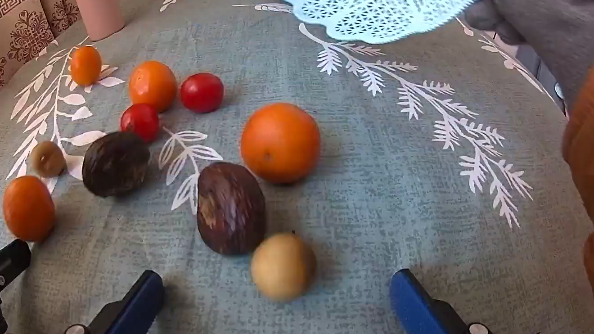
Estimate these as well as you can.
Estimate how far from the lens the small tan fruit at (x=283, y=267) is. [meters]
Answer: Approx. 0.096 m.
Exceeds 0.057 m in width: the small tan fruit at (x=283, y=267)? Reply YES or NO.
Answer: NO.
